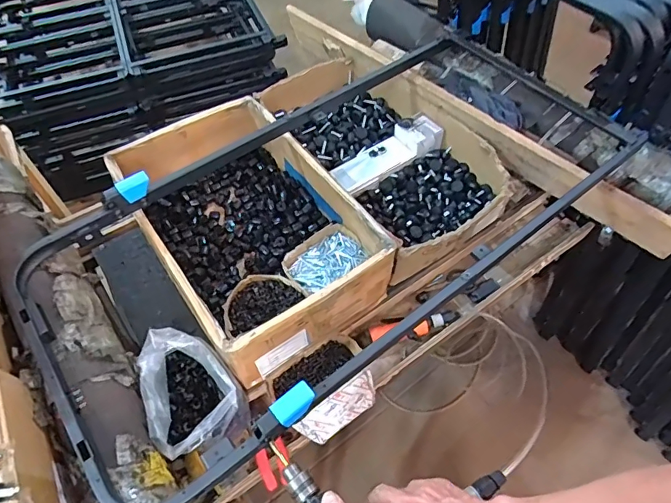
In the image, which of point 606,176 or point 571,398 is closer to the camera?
point 606,176

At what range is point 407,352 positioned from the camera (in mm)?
919

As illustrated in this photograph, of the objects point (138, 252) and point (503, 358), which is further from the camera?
point (503, 358)

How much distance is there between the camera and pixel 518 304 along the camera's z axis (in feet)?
5.637

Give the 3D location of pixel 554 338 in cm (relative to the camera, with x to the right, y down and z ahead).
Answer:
(75.3, 29.9, 155.7)

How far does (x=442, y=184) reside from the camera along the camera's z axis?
1.058 m

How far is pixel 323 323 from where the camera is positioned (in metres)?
0.814

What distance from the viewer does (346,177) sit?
103.3 cm

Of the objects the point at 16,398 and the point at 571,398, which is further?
the point at 571,398

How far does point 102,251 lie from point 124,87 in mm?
802

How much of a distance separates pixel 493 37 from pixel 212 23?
136.4 cm

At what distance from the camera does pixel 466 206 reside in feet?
3.356

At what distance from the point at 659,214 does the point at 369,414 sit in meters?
0.990

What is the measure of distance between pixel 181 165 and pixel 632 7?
984 mm

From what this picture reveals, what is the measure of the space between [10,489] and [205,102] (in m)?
1.532

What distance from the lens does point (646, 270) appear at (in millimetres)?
1306

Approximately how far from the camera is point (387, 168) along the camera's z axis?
1060 mm

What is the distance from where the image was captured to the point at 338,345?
0.862m

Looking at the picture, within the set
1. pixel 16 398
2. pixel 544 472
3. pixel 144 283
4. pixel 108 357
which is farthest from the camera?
pixel 544 472

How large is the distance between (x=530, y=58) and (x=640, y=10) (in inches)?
30.34

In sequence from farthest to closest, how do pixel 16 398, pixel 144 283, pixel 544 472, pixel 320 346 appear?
pixel 544 472, pixel 144 283, pixel 320 346, pixel 16 398

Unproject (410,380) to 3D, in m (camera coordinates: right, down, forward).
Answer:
(0.250, 0.428, 1.508)

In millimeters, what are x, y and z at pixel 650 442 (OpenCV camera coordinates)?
(962, 583, 1385)
